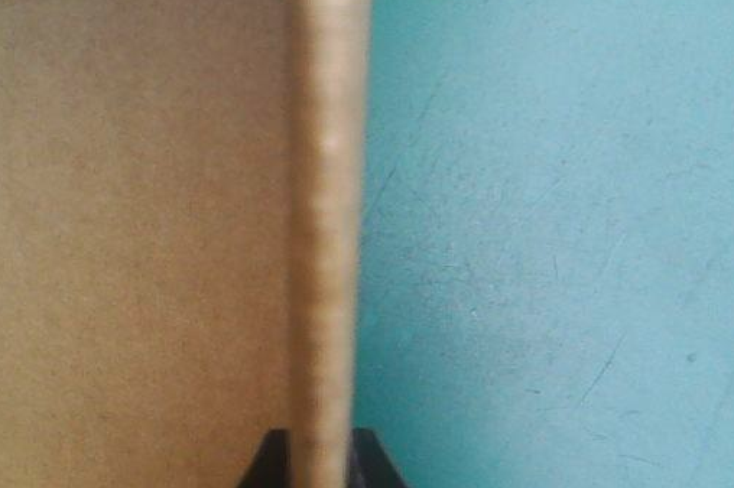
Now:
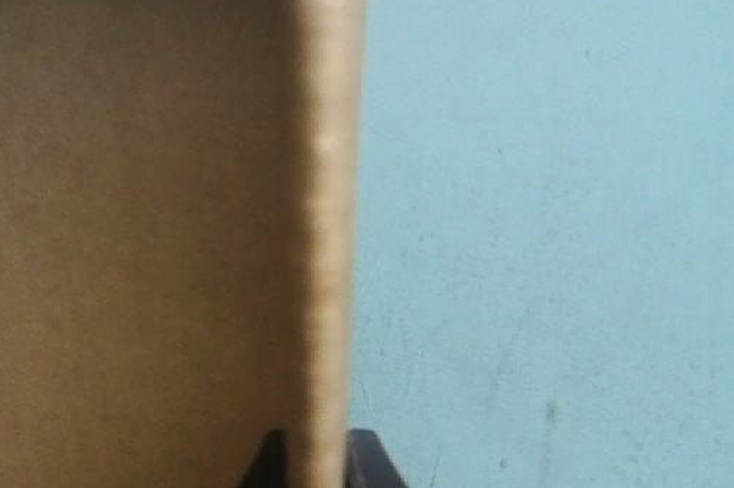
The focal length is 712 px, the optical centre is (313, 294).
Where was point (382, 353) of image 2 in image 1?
[581, 231]
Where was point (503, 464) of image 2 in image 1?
[691, 358]
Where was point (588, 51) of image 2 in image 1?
out of view
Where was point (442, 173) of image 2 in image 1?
[686, 55]
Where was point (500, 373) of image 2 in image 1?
[709, 268]
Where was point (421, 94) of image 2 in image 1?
out of view
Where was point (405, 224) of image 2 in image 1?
[632, 105]
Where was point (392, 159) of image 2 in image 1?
[631, 36]
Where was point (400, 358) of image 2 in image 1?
[600, 239]
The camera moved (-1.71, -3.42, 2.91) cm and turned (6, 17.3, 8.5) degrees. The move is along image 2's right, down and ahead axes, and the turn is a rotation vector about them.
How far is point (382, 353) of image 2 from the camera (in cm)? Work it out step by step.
In image 1: (581, 231)
Lens distortion: small
Without the rotation = (581, 231) rotated by (-6, -17.3, -8.5) degrees = (348, 287)
Disparity in y = 287 - 353 = -66 px
Pixels from centre = 287 - 294 = -7 px
Depth = (focal length * move down - pixels from centre * move ahead) / disparity = (712 * (-3.42) - (-7) * 2.91) / (-66) = (-2435.04 - (-20.37)) / (-66) = -2414.67 / (-66) = 36.6 cm
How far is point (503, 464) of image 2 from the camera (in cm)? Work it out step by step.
In image 1: (691, 358)
Lens distortion: small
Without the rotation = (691, 358) rotated by (-6, -17.3, -8.5) degrees = (460, 387)
Disparity in y = 387 - 464 = -77 px
Pixels from centre = 387 - 294 = 93 px
Depth = (focal length * move down - pixels from centre * move ahead) / disparity = (712 * (-3.42) - 93 * 2.91) / (-77) = (-2435.04 - 270.63) / (-77) = -2705.67 / (-77) = 35.1 cm
